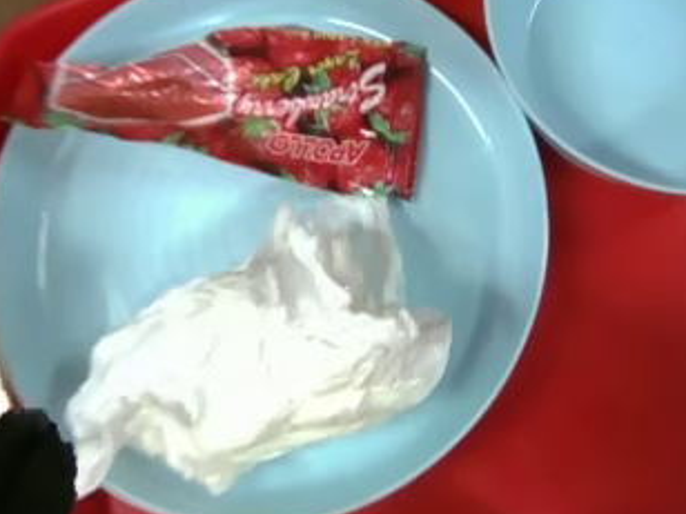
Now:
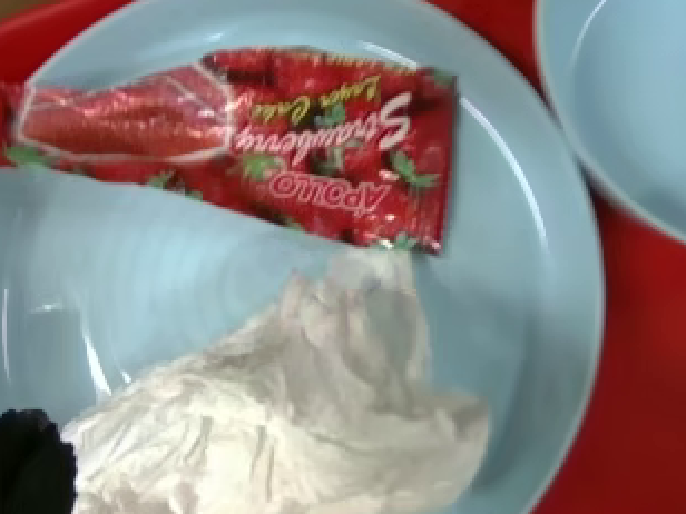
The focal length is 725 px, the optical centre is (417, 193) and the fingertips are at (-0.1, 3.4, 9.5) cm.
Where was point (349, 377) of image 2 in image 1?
[330, 284]
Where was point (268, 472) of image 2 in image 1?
[267, 373]
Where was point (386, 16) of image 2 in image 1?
out of view
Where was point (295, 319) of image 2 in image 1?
[284, 240]
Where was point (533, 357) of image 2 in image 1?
[492, 283]
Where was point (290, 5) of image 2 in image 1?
out of view
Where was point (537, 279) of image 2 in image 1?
[495, 218]
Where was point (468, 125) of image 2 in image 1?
[436, 90]
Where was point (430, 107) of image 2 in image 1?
[403, 75]
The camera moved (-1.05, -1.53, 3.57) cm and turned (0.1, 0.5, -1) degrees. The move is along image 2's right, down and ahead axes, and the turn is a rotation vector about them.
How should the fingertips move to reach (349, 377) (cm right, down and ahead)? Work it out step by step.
Same point in image 1: (330, 284)
Lens distortion: small
Without the rotation = (330, 284) rotated by (-0.1, -0.5, 1) degrees = (322, 284)
Parallax in y = 284 − 377 = -93 px
Pixels from centre = 284 − 193 = 91 px
Depth = (focal length × move down − pixels from centre × move ahead) / parallax = (725 × (-1.53) − 91 × 3.57) / (-93) = (-1109.25 − 324.87) / (-93) = -1434.12 / (-93) = 15.4 cm
Right of the camera = (x − centre x) × depth / focal length = (349 − 417) × 15.4 / 725 = -1.4 cm
Down from the camera = (y − centre y) × depth / focal length = (377 − 193) × 15.4 / 725 = 3.9 cm
From the fingertips = (right, down, depth) − fingertips = (-1.4, 3.9, 15.4) − (-0.1, 3.4, 9.5) = (-1.3, 0.5, 5.9) cm
Would closing now pinch that exact spot? no
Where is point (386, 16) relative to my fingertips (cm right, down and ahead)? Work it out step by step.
Same point in image 1: out of view, so can't triangulate
Estimated depth ≈ 21.5 cm
Right of the camera = (x − centre x) × depth / focal length = (386 − 417) × 21.5 / 725 = -0.9 cm
Down from the camera = (y − centre y) × depth / focal length = (16 − 193) × 21.5 / 725 = -5.2 cm
From the fingertips = (right, down, depth) − fingertips = (-0.9, -5.2, 21.5) − (-0.1, 3.4, 9.5) = (-0.8, -8.6, 12.0) cm
Would closing now pinch that exact spot? no
